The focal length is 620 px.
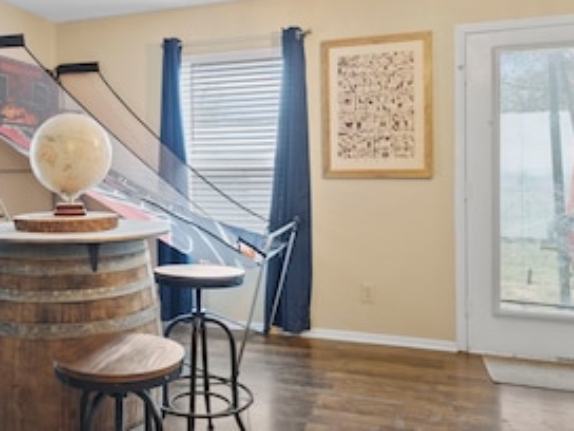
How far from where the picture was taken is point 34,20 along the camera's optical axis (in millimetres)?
4422

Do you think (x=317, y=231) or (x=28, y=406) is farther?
(x=317, y=231)

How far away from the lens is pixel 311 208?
173 inches

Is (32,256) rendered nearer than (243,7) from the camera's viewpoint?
Yes

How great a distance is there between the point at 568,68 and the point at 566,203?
2.61 feet

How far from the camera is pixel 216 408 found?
10.0 ft

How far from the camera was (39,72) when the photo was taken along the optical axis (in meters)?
3.85

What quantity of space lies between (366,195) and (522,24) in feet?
4.53

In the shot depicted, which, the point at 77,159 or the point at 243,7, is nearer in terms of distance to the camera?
the point at 77,159

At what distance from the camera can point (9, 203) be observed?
4.13m

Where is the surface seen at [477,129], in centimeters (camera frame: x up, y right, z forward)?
(55, 114, 417)

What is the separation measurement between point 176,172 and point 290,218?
851mm

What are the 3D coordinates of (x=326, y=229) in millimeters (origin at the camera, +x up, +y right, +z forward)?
(-84, 232, 4403)

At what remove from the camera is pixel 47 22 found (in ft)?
15.1

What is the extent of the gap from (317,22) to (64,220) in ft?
9.52

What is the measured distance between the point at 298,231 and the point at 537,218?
1.42 m

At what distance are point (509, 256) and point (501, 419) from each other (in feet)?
4.15

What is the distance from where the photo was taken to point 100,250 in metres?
1.91

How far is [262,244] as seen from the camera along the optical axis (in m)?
3.59

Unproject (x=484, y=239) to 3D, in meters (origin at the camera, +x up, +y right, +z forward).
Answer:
(-0.13, 1.17, 4.20)

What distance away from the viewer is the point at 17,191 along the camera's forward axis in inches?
167

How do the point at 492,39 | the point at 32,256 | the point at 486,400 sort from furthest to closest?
the point at 492,39 > the point at 486,400 > the point at 32,256

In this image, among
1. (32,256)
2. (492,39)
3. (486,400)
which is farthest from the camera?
(492,39)
